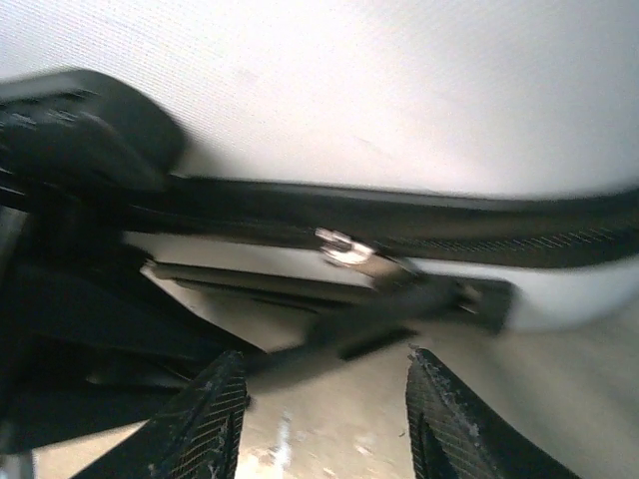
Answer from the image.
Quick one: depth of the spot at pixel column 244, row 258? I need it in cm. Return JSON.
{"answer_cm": 16.7}

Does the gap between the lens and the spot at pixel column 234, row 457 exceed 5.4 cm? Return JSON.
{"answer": true}

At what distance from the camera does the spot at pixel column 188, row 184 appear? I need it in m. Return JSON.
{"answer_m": 0.112}

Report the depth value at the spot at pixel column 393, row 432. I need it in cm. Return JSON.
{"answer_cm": 18.1}

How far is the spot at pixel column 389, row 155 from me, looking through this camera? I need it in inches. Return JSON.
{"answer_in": 3.0}

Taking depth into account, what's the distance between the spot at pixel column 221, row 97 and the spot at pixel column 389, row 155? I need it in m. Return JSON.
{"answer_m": 0.035}

